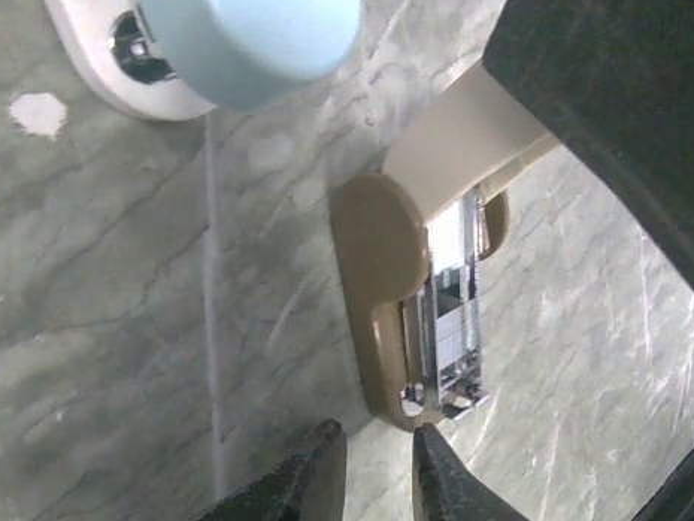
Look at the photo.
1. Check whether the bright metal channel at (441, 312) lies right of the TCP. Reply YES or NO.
YES
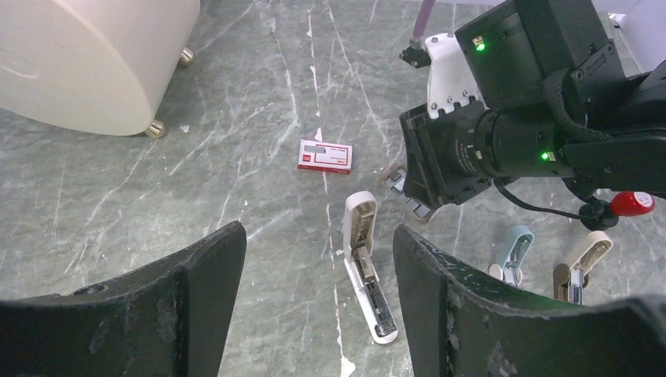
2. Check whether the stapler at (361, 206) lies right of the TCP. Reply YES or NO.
YES
